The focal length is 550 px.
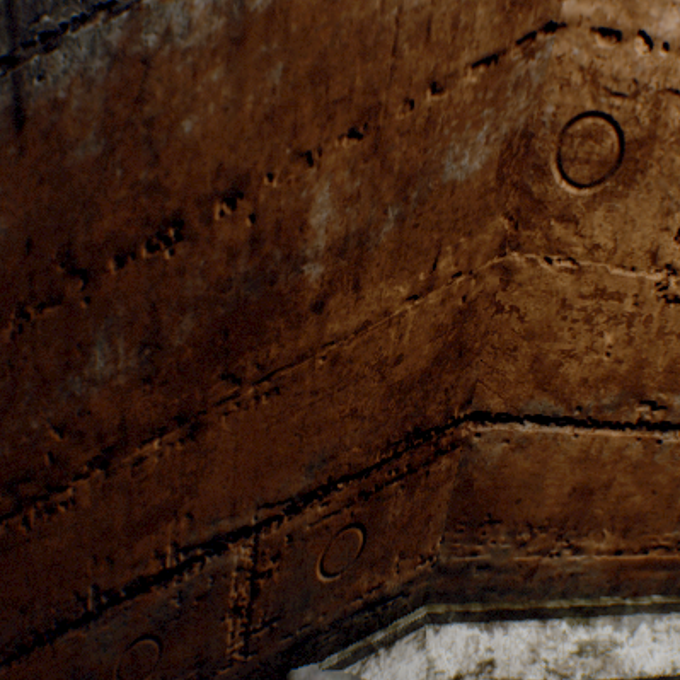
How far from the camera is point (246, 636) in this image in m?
1.12

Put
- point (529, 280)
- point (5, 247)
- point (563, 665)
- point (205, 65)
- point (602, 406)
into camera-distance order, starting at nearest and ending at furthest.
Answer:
1. point (205, 65)
2. point (5, 247)
3. point (529, 280)
4. point (602, 406)
5. point (563, 665)

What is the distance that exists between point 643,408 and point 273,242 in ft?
2.52

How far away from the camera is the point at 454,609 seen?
3.73ft

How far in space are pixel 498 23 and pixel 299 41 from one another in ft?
0.92

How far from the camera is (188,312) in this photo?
0.86 metres

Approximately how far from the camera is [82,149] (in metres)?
0.76

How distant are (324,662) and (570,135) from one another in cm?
112

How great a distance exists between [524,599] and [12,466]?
3.35 feet

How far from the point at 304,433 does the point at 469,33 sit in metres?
0.68

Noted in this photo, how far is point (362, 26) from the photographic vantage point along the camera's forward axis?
73cm

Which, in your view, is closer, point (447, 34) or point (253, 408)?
point (447, 34)

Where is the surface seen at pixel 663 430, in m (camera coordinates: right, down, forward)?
(0.66, 0.18, 1.04)

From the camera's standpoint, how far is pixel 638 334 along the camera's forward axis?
951 mm

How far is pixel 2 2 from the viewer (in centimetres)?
70

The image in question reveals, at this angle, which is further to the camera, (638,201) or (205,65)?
(638,201)

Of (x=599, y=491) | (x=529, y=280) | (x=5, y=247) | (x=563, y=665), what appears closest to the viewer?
(x=5, y=247)

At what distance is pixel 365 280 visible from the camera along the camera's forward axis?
2.85ft

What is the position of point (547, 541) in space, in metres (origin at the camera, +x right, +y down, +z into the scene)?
(0.44, 0.42, 1.12)

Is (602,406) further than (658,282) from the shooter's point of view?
Yes

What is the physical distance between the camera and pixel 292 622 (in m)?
1.12

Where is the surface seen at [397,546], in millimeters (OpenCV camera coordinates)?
(120, 406, 1079)

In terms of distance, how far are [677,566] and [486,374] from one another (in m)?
0.73
